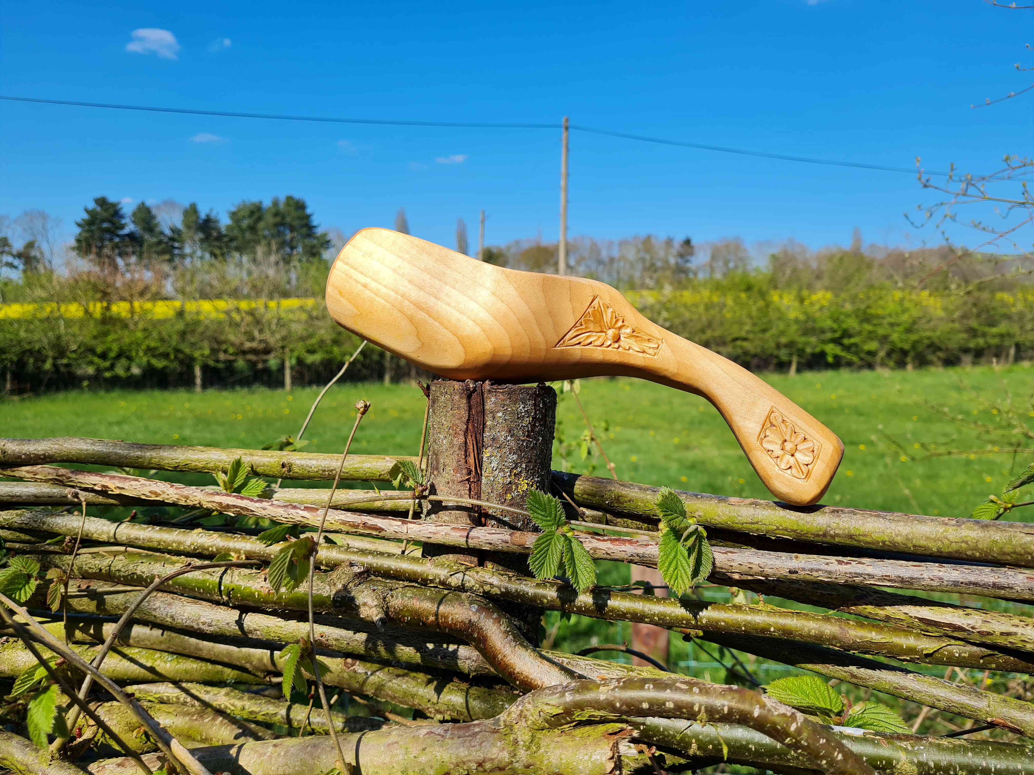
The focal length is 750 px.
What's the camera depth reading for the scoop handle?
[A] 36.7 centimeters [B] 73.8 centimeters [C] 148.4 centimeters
A
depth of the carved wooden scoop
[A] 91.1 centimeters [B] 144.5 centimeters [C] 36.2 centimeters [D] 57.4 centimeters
C
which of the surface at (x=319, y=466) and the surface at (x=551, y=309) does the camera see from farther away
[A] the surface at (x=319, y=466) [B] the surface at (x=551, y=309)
A
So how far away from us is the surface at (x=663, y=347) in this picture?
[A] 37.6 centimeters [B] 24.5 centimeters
A
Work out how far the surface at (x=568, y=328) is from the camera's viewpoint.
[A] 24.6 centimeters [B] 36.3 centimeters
B
